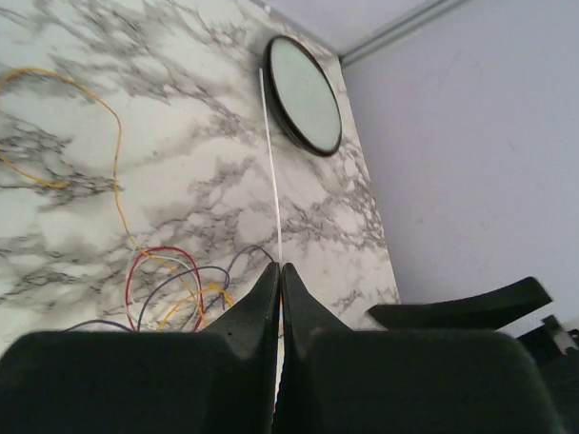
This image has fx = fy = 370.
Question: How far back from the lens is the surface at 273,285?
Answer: 11.6 centimetres

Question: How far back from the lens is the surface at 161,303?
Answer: 33.3 centimetres

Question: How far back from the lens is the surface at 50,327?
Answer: 25.9 centimetres

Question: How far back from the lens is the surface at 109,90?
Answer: 34.5 centimetres

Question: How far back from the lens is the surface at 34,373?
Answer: 3.1 centimetres

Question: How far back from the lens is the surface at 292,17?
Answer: 71.9 centimetres

